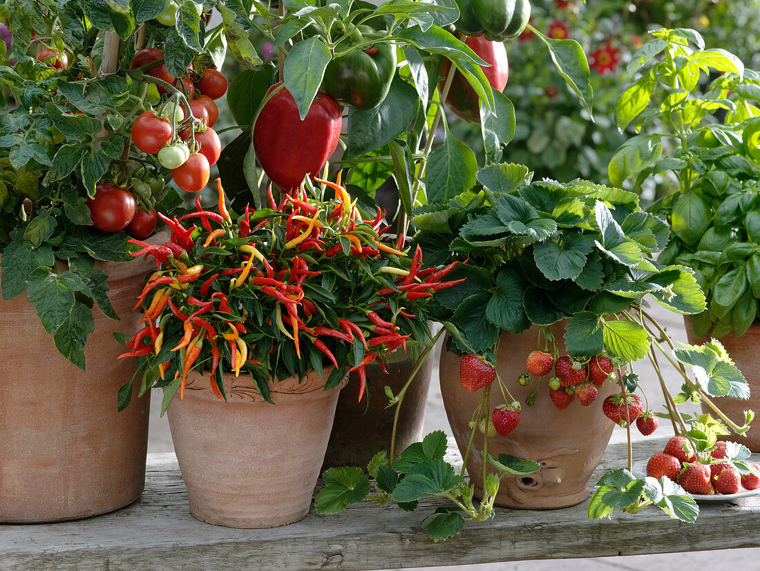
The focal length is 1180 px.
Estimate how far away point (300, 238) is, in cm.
108.0
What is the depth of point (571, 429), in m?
1.154
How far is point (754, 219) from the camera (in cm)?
131.4
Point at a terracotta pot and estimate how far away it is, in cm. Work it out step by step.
Position in the image: (534, 429)
Opposite edges: (445, 349), (587, 495)
Apparent size = √((587 − 445)² + (495 − 349)²) = 204 px
Actual size ≈ 20.2 cm
Distance from the camera = focal length × actual size ÷ apparent size = 1180 × 20.2 ÷ 204 = 116.8 cm
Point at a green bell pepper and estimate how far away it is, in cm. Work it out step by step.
Position in the image: (361, 73)
Opposite edges: (337, 100), (388, 42)
Apparent size = √((388 − 337)² + (100 − 42)²) = 77 px
Actual size ≈ 7.5 cm
Distance from the camera = focal length × actual size ÷ apparent size = 1180 × 7.5 ÷ 77 = 114.9 cm
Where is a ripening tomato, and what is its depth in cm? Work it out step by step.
Position in the image: (111, 207)
Opposite edges: (101, 182), (119, 229)
Apparent size = √((119 − 101)² + (229 − 182)²) = 50 px
Actual size ≈ 4.7 cm
Distance from the camera = focal length × actual size ÷ apparent size = 1180 × 4.7 ÷ 50 = 110.9 cm
